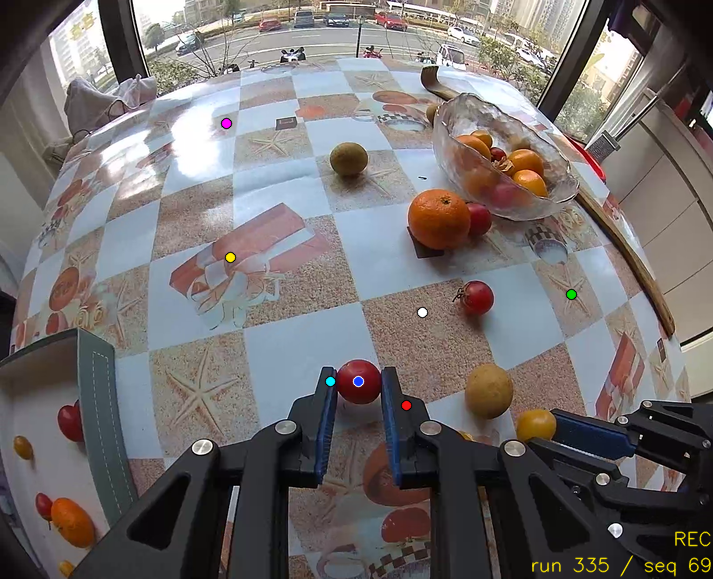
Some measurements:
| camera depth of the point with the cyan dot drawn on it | 10.8 cm |
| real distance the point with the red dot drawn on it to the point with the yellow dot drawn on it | 13.2 cm |
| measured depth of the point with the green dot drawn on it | 16.8 cm |
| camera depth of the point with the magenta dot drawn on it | 21.3 cm |
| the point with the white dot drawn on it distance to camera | 15.2 cm |
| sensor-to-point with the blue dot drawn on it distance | 11.2 cm |
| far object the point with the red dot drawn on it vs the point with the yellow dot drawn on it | the point with the yellow dot drawn on it |
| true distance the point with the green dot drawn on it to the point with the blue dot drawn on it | 18.1 cm |
